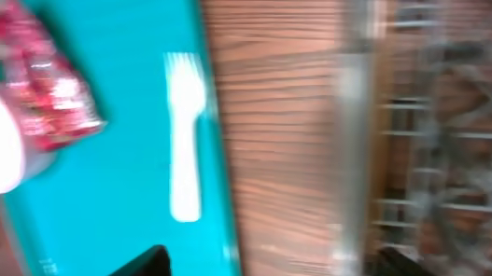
Q1. Would cropping away the right half of the photo leave the red wrapper at [47, 87] in it? Format: JSON
A1. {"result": "yes"}

Q2. Which way in the image should the white fork at [186, 86] be dragged so it ends up nearer the red wrapper at [47, 87], left or right? Format: JSON
A2. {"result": "left"}

Q3. Which way, left or right, would I slide the gripper in a photo edit to move it toward the white fork at [186, 86]? Format: JSON
A3. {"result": "left"}

